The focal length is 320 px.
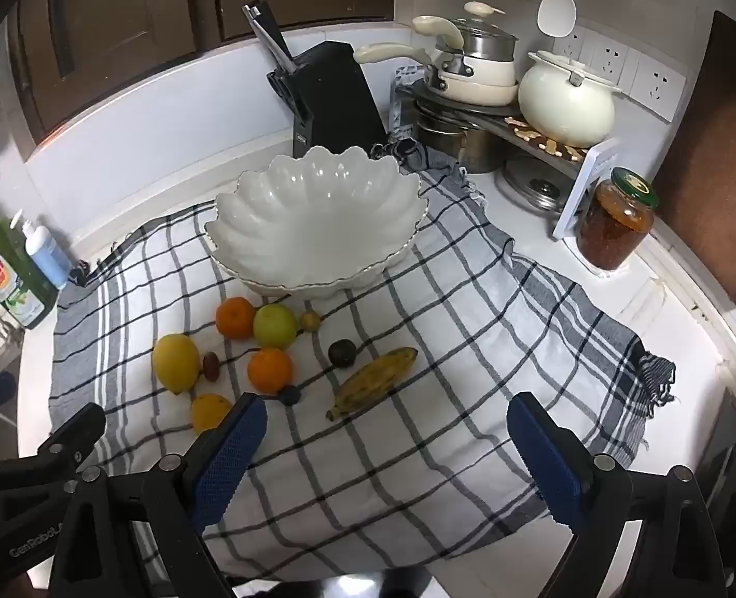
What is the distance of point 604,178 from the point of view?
36.1cm

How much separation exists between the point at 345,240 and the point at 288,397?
0.731 feet

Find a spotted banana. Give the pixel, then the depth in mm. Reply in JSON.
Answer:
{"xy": [374, 381], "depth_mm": 290}

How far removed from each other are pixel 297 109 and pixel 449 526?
0.575 meters

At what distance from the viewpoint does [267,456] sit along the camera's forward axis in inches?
10.58

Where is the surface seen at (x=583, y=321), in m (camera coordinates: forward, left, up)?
(0.343, -0.275, -0.028)

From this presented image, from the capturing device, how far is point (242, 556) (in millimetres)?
205

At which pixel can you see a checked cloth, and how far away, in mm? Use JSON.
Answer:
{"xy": [408, 467], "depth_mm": 261}

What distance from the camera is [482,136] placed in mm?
476

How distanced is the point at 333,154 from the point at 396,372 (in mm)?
353

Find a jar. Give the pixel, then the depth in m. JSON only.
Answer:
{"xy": [615, 223], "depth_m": 0.332}

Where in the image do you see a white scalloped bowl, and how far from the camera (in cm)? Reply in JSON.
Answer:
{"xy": [315, 223], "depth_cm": 45.0}

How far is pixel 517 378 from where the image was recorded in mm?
309

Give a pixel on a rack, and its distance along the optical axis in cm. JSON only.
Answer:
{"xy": [542, 149], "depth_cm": 36.9}

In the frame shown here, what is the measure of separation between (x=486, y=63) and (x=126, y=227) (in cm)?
70.1

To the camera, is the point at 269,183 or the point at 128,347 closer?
the point at 128,347

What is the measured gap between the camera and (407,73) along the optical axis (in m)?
0.499

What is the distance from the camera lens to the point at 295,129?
50.5cm

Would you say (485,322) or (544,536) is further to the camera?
(485,322)

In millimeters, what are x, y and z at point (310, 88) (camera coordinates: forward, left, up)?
(398, 90, 314)

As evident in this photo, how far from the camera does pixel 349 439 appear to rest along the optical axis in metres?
0.280

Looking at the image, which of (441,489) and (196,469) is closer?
(196,469)
